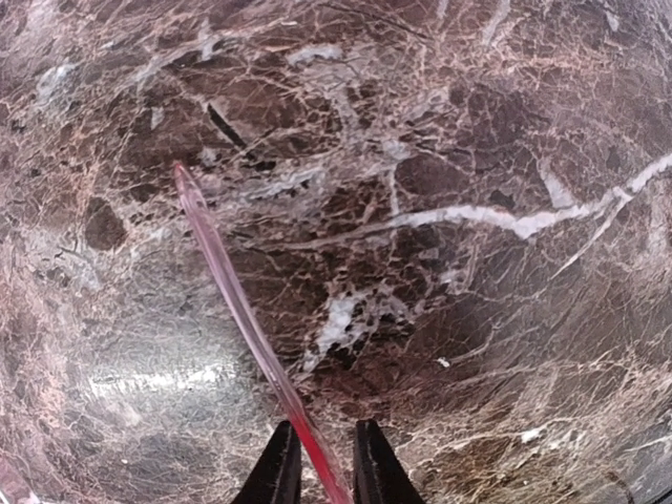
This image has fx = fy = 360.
The spot at column 167, row 233 lies at roughly 98 mm from the camera.
Measured from the camera, the spot at column 113, row 287 is 100 mm away.
The estimated depth of the spot at column 273, row 105 from the camera is 92 mm.
The spot at column 39, row 221 appears at a camera distance of 95 mm.
The camera is separated from the spot at column 323, row 183 by 96 mm.
Relative to the camera, the spot at column 401, row 209 sits at a depth of 98 mm.
